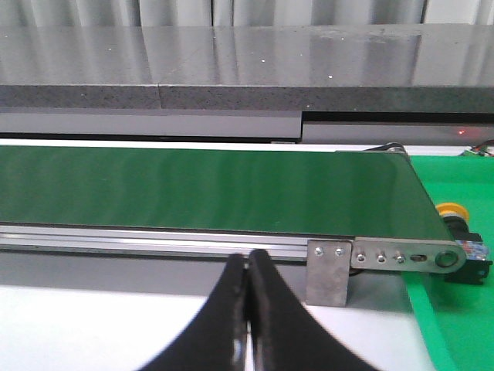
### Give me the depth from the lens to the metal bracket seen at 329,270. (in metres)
The depth is 0.299 metres.

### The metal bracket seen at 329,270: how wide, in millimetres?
Maybe 33 millimetres.

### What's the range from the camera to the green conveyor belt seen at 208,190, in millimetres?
I'd say 356 millimetres.

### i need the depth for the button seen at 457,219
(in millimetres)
364 millimetres or so.

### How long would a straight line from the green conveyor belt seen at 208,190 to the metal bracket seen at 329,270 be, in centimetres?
Somewhere around 13.2 centimetres.

